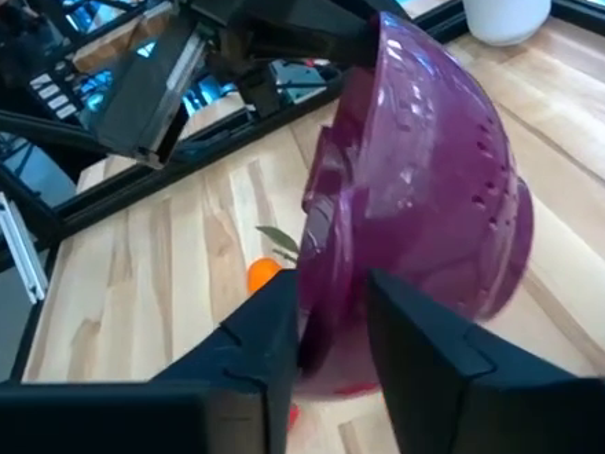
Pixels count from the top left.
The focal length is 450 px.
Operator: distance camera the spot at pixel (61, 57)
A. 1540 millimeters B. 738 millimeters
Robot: A.
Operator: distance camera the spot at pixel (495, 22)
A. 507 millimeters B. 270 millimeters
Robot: A.
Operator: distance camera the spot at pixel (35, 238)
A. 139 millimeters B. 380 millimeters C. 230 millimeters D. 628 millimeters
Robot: D.
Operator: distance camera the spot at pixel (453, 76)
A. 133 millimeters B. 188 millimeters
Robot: A.
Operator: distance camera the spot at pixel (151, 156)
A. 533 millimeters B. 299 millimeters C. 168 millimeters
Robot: C.
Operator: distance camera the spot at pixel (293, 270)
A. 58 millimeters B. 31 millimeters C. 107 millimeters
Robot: C.
